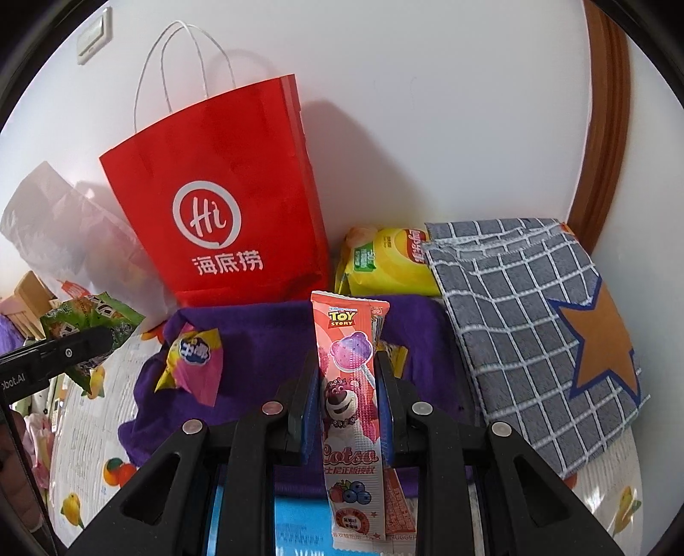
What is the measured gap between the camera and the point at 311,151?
1.005ft

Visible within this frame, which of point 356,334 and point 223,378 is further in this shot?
point 223,378

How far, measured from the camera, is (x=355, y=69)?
0.759 ft

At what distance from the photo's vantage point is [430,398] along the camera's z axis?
0.702 feet

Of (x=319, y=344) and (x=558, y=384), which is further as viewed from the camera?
(x=558, y=384)

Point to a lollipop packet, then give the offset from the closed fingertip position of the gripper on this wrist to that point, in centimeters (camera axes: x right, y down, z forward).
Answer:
(349, 385), offset (0.0, 0.0, -3.0)

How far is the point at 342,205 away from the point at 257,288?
166 millimetres

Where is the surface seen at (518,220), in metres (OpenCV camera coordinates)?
(0.252, -0.105, 0.320)

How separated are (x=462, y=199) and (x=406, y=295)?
0.188 m

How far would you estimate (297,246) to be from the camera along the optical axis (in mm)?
270

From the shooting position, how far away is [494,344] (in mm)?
225

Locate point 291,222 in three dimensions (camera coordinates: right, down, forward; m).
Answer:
(-0.055, -0.067, 0.249)

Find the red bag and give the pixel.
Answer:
(222, 205)

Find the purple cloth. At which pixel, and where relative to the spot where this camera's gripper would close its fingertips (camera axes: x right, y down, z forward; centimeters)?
(256, 334), offset (-11.4, 1.7, 18.2)

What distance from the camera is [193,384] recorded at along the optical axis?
216 millimetres

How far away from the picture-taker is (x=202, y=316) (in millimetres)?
308

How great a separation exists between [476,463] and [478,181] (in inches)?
14.94

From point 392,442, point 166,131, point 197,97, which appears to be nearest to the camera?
point 392,442

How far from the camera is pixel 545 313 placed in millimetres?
256

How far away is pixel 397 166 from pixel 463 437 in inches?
13.20
